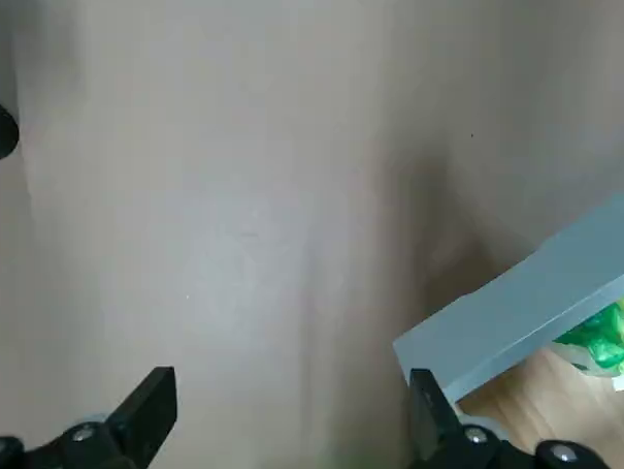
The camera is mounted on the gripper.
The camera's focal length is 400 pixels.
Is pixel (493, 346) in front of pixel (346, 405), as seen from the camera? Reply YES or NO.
YES
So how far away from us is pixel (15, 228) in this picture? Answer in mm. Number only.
631
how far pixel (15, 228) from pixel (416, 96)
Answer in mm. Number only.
648
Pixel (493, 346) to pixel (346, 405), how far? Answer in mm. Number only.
380
